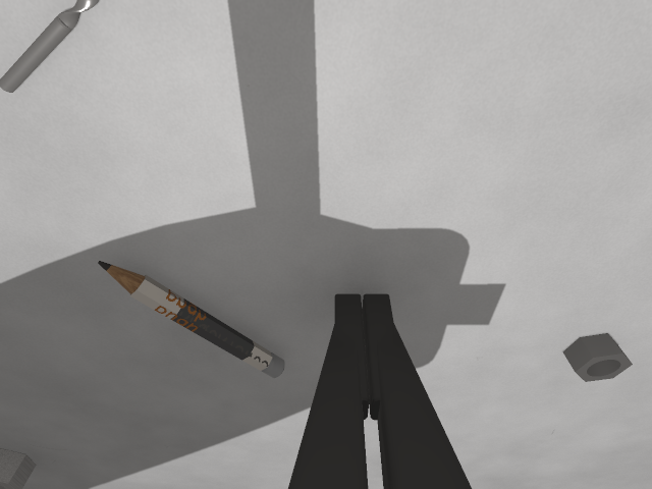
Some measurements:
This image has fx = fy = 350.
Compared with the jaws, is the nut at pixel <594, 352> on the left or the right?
right

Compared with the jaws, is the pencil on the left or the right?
left

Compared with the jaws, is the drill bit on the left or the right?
left

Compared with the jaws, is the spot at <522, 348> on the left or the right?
right

